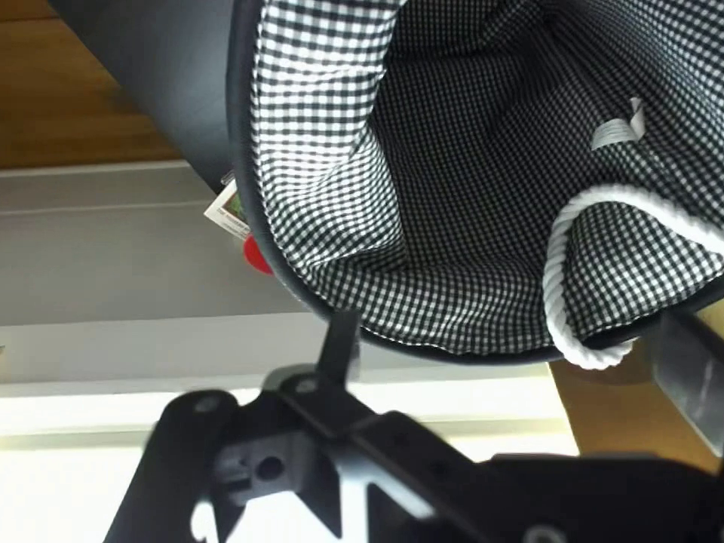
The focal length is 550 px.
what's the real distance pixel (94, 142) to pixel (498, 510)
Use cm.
Looks like 146.2 centimeters.

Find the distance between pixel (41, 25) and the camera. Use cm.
116.4 centimeters.

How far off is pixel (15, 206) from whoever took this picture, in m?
Maybe 1.298 meters.

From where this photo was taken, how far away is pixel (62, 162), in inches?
54.5 inches.

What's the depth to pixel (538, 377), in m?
Pixel (538, 377) sits about 0.613 meters away.

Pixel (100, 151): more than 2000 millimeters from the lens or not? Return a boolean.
false

